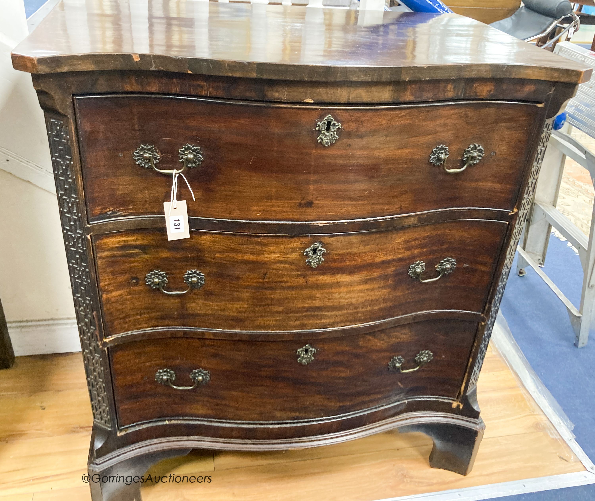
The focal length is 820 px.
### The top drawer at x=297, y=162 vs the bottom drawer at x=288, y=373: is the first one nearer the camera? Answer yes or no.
Yes

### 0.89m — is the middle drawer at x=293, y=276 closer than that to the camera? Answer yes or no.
No

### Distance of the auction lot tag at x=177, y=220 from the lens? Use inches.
About 52.0in

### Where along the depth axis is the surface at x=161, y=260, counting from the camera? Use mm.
About 1375mm

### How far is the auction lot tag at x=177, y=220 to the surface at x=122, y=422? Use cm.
About 43.9cm

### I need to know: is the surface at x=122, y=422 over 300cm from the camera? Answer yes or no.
No

